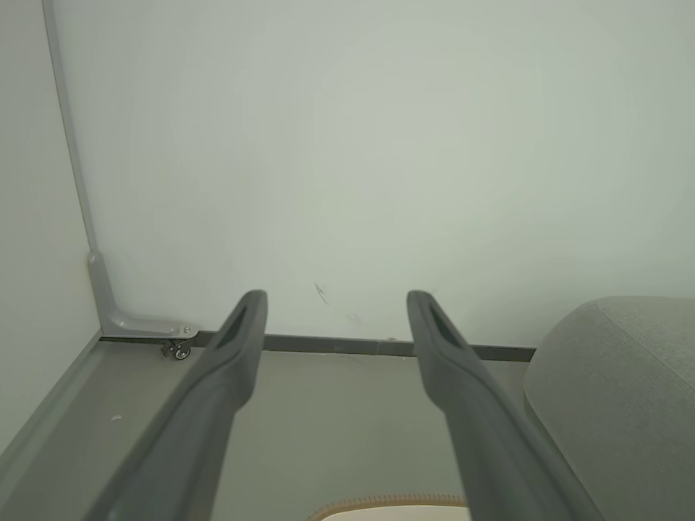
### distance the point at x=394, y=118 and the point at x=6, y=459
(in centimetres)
87.3 cm.

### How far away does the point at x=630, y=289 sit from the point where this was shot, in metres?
0.920 m.

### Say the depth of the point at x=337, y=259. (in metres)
0.823 m.

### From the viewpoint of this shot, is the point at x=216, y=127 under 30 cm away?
Nope.

